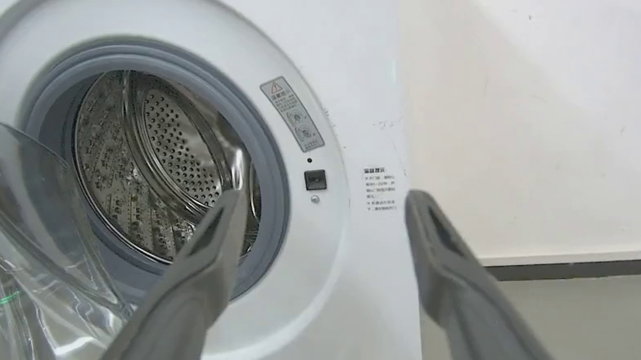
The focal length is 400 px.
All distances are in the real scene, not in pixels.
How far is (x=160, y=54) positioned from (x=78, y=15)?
96 mm

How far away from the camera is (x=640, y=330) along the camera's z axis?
774mm

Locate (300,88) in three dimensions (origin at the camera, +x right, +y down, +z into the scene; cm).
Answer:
(-2.0, -9.0, 39.7)

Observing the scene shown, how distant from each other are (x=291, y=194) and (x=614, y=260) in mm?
858

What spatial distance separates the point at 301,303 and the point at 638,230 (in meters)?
0.823

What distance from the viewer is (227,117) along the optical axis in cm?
41.8

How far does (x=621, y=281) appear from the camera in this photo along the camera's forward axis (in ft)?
3.004

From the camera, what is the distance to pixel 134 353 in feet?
0.216

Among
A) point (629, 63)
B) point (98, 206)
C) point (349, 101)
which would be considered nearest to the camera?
point (349, 101)

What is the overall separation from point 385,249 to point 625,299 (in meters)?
0.763

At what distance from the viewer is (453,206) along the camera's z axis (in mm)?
911

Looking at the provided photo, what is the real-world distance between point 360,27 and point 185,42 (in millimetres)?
176

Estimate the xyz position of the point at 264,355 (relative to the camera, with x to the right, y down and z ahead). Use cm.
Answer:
(-7.1, 22.1, 50.4)

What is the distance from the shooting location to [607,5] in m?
0.729

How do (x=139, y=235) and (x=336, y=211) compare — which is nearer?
(x=336, y=211)

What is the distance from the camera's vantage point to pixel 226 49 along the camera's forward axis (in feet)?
1.301

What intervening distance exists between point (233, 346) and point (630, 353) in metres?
0.723

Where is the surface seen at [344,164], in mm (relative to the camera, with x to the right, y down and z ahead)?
(24, -15, 399)

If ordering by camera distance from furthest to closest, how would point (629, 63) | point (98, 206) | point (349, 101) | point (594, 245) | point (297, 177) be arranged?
1. point (594, 245)
2. point (629, 63)
3. point (98, 206)
4. point (297, 177)
5. point (349, 101)

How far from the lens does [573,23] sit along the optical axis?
2.458ft

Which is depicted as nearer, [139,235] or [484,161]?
[139,235]

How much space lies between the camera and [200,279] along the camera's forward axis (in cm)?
8.3

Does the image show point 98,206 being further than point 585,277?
No
